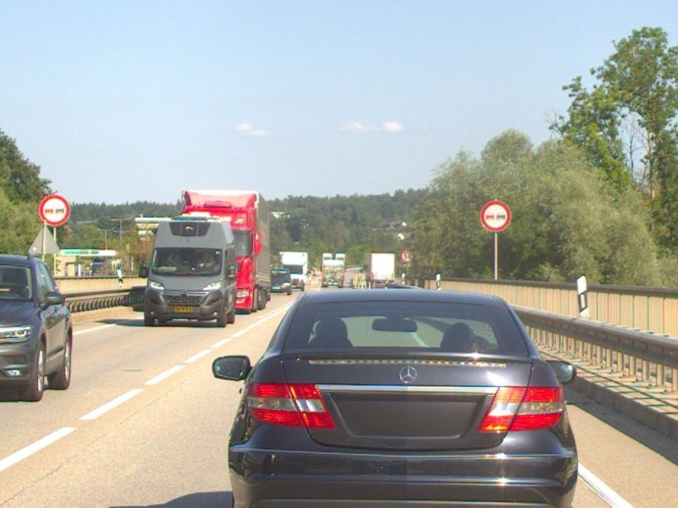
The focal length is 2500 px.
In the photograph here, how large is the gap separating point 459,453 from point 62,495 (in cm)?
640

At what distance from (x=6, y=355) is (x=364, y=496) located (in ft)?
53.7

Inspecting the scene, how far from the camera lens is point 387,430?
11156 millimetres

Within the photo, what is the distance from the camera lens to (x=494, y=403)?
11.1 m

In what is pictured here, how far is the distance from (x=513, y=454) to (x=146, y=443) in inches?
440

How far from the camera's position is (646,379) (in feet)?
105

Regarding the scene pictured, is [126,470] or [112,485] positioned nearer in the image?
[112,485]

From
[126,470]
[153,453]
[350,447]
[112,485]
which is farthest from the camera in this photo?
[153,453]

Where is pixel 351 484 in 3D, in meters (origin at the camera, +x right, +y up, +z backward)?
(0.05, -1.01, -11.07)

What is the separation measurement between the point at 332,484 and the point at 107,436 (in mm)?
12075

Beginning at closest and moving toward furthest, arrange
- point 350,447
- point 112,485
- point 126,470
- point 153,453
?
point 350,447 → point 112,485 → point 126,470 → point 153,453

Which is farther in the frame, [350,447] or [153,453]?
[153,453]

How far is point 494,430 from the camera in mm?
10956

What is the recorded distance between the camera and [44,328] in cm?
2735

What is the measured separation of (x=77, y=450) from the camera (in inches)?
821

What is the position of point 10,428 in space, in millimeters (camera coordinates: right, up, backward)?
(-3113, -1651, -23770)

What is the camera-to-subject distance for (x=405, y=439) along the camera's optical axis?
11.2m

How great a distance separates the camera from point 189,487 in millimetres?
17799

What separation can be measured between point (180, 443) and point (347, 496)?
11305mm

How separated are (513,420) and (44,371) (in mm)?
16382

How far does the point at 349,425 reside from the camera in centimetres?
1119

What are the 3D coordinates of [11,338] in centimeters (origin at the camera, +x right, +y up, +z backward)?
(-353, -90, -2700)
